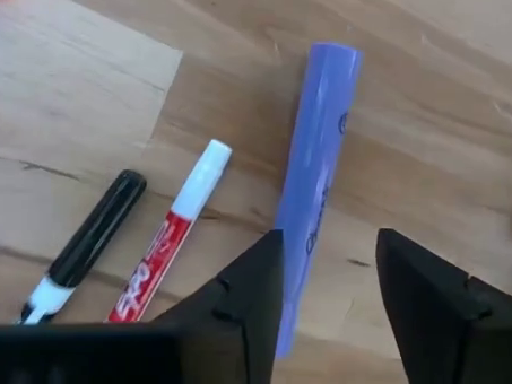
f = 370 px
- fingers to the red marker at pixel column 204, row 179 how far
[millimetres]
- Close to 54mm.
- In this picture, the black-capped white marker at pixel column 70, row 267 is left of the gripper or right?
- Pretty sure it's left.
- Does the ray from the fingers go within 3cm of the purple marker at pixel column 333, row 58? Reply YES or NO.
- NO.
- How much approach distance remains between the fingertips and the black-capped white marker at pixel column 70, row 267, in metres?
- Estimated 0.013m.
